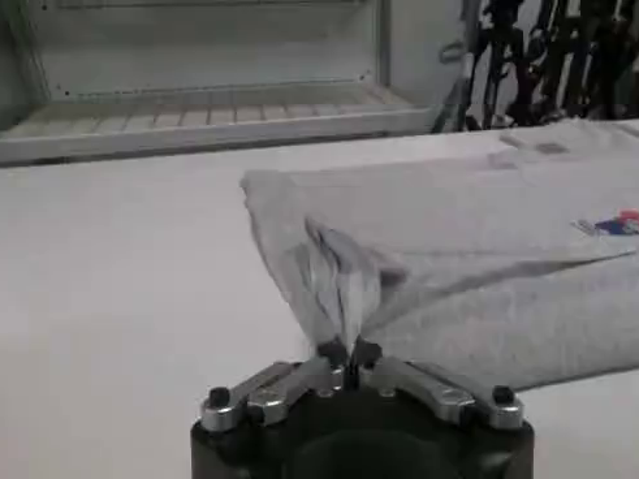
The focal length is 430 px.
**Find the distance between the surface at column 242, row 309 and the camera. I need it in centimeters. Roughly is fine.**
27 cm

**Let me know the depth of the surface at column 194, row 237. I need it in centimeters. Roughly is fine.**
36 cm

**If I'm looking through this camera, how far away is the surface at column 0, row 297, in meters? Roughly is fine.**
0.29 m

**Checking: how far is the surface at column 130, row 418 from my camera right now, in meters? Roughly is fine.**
0.20 m

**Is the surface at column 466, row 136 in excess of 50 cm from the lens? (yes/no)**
yes

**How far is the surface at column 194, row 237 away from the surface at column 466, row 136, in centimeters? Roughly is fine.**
41 cm

